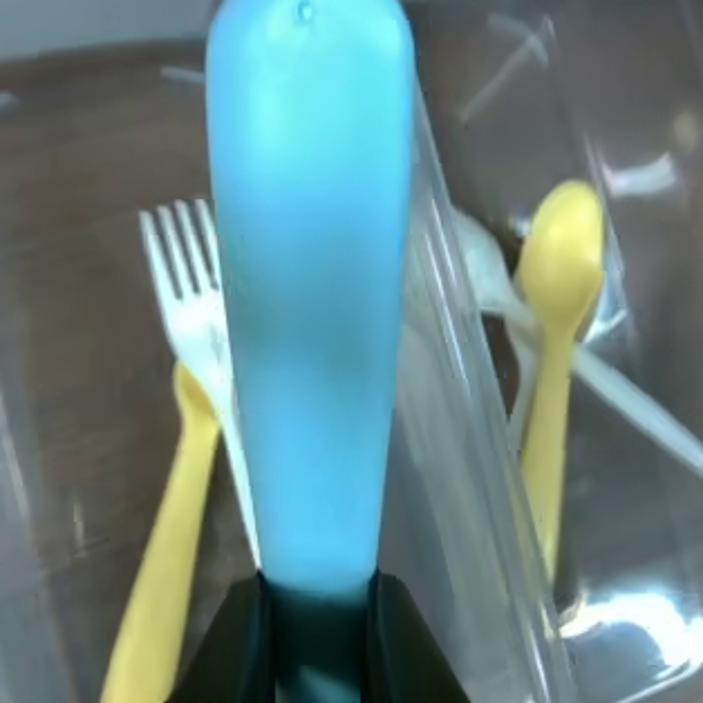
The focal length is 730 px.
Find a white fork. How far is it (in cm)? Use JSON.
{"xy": [186, 260], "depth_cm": 26.1}
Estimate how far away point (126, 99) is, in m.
0.265
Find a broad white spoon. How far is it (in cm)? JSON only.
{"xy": [491, 283], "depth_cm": 28.3}
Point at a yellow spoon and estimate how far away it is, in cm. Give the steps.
Location: (560, 260)
Edges: (560, 186), (560, 522)
Size in the image = 522 − 186 = 336 px
Physical size ≈ 13.2 cm
Depth = focal length × physical size ÷ size in the image = 730 × 13.2 ÷ 336 = 28.7 cm
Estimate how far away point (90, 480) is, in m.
0.250
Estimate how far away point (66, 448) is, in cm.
24.9
